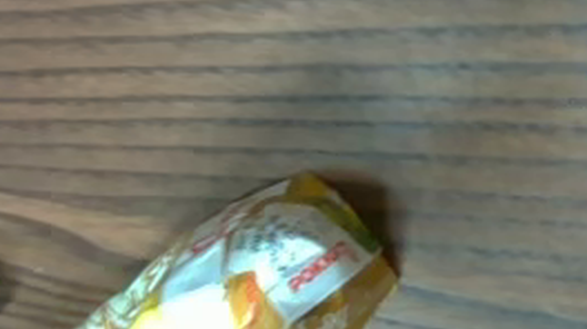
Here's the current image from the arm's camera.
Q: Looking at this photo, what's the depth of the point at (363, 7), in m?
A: approximately 0.173 metres
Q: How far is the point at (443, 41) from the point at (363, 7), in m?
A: approximately 0.020 metres
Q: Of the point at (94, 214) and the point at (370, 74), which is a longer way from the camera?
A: the point at (94, 214)
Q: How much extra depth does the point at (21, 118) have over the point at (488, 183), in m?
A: approximately 0.038 metres
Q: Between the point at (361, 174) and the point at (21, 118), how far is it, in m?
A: approximately 0.094 metres
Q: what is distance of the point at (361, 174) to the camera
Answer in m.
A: approximately 0.180 metres
